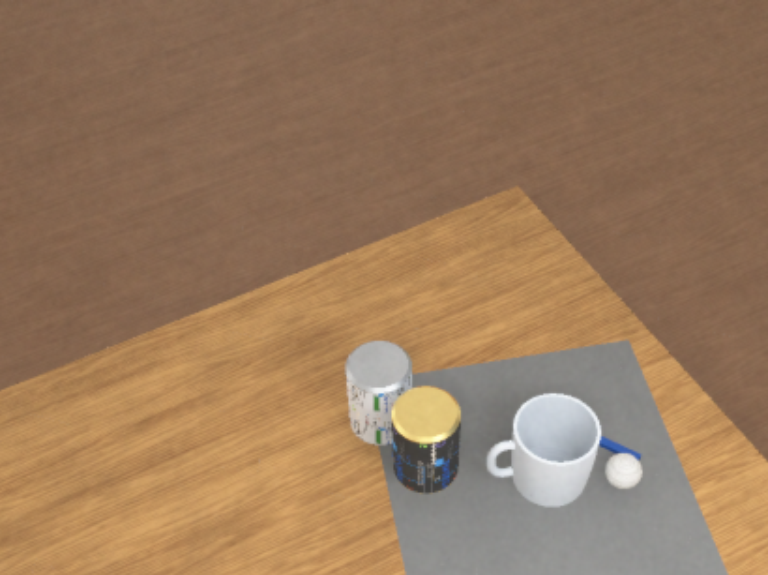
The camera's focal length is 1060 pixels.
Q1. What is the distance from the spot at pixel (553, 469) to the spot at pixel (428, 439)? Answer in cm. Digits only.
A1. 13.4

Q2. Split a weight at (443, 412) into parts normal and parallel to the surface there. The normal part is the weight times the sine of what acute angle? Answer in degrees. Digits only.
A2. 90

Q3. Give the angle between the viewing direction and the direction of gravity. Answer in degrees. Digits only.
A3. 42

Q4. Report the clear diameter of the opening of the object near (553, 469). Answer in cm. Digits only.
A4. 8.5

